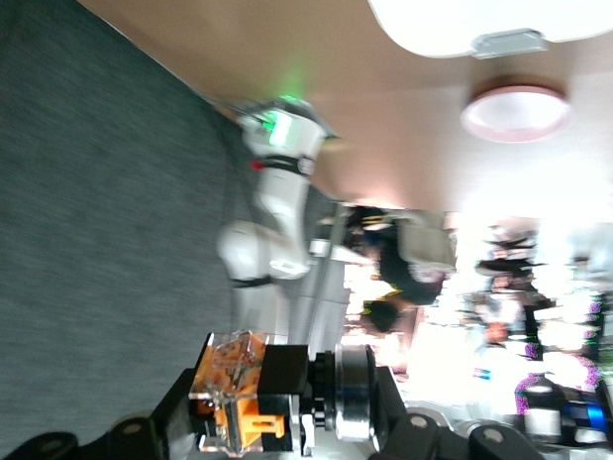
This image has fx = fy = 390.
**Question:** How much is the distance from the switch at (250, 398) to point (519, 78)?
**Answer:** 28.5 inches

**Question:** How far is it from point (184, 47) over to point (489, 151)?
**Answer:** 28.7 inches

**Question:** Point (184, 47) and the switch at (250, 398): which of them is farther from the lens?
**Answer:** Point (184, 47)

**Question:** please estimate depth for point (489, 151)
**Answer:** 36.4 inches

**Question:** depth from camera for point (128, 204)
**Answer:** 34.6 inches

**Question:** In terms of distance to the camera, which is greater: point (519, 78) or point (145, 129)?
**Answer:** Point (145, 129)

